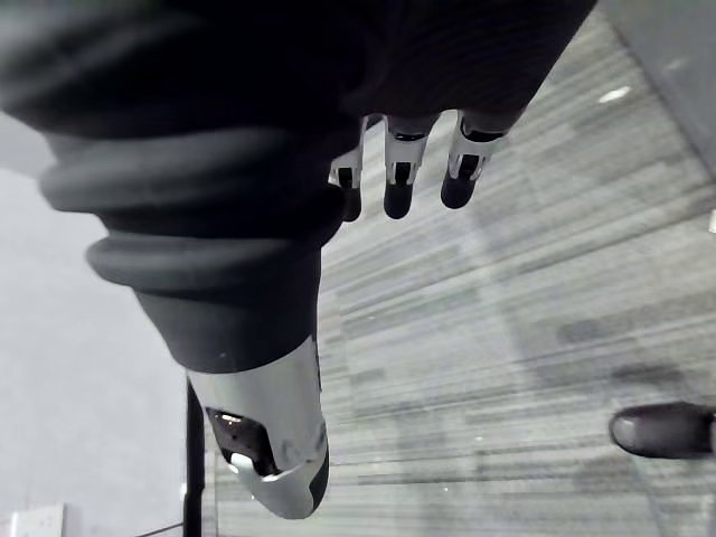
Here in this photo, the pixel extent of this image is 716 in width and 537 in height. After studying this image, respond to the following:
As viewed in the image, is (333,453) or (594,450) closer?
(594,450)

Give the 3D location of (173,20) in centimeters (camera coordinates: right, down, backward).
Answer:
(-1.7, -2.5, -3.2)

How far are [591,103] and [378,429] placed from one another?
0.714 m

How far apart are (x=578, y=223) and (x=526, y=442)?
1.203 feet

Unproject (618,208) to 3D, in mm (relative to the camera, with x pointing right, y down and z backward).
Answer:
(425, -114, -531)

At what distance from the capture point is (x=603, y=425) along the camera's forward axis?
490 millimetres

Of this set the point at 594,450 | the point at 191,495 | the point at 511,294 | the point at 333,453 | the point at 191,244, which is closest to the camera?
the point at 191,244

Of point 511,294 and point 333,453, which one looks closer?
point 511,294

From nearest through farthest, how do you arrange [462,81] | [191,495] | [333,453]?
[462,81], [333,453], [191,495]

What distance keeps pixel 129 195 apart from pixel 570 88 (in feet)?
2.560

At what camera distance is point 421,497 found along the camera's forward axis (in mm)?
612

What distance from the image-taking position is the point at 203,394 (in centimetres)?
6.3

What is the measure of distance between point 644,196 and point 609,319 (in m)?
0.198

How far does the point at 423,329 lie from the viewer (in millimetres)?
672

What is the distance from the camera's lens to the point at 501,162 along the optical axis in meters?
0.648

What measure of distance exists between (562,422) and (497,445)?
0.108 m

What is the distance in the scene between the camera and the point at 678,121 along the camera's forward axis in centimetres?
50.7

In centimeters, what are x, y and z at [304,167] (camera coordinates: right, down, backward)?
(-0.6, -1.5, -4.6)

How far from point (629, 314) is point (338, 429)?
57.2 centimetres

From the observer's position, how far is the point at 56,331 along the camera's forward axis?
2.613ft

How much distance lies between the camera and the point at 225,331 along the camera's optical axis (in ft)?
0.174

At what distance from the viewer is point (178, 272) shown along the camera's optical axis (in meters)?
0.046

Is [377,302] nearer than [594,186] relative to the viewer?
No
